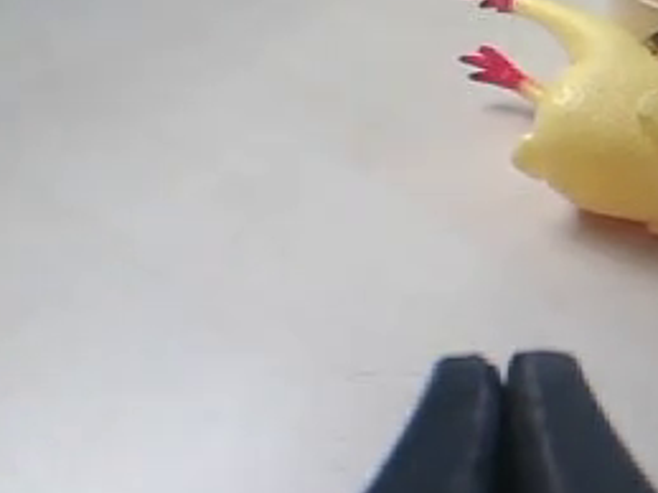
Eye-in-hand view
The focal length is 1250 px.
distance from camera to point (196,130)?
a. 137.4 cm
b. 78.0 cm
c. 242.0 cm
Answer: b. 78.0 cm
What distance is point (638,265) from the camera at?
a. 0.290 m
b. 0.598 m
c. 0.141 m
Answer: b. 0.598 m
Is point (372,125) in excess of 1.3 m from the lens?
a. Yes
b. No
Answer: b. No
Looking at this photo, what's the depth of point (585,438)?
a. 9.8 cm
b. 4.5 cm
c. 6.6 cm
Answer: a. 9.8 cm
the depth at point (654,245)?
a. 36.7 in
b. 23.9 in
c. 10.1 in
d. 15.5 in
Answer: b. 23.9 in
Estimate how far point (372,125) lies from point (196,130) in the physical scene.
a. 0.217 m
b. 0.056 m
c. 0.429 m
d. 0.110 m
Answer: d. 0.110 m
